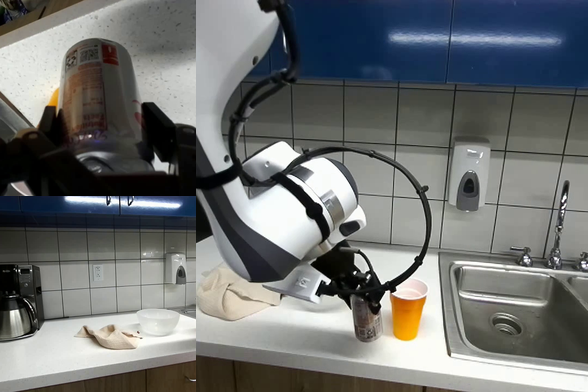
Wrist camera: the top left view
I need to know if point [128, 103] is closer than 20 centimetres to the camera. Yes.
